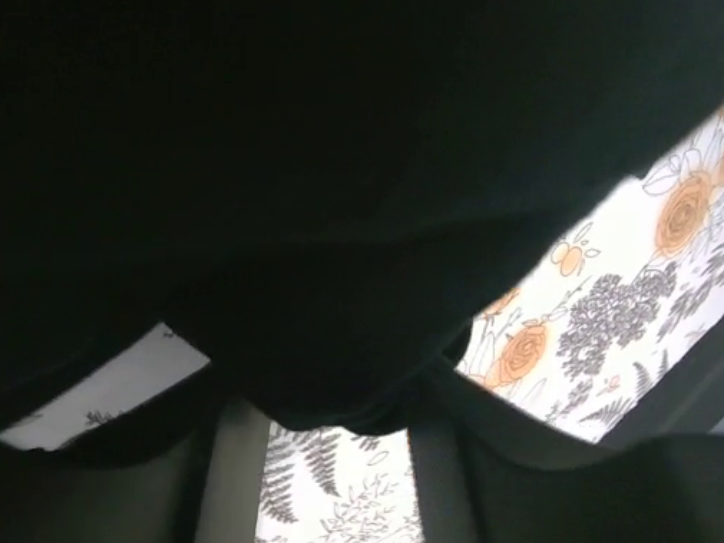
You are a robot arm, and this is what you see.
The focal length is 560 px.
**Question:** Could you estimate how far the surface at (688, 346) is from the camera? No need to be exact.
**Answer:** Seen from the camera, the surface at (688, 346) lies at a depth of 33 cm.

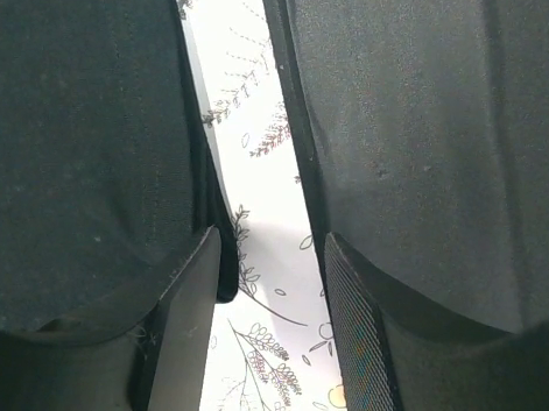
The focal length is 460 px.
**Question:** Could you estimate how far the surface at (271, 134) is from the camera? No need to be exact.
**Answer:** Seen from the camera, the surface at (271, 134) lies at a depth of 16 cm.

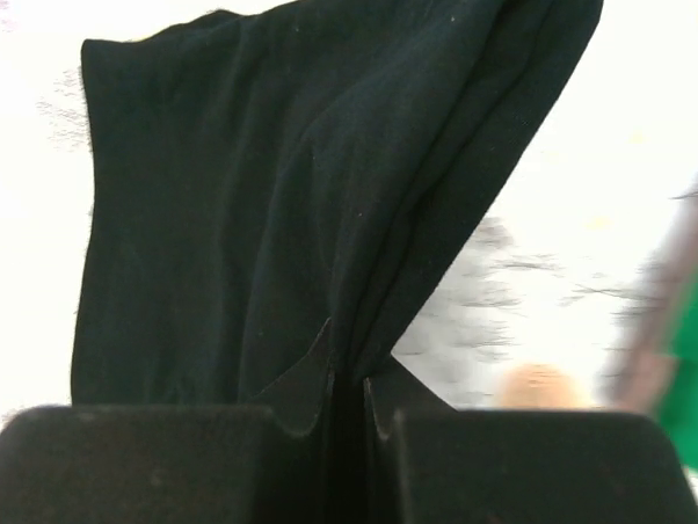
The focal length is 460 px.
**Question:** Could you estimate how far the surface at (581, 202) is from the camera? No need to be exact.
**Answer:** Seen from the camera, the surface at (581, 202) lies at a depth of 22 cm.

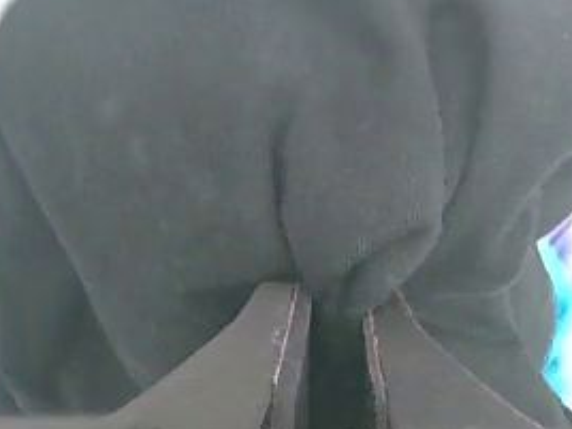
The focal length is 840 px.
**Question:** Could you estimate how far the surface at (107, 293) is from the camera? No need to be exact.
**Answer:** Seen from the camera, the surface at (107, 293) lies at a depth of 14 cm.

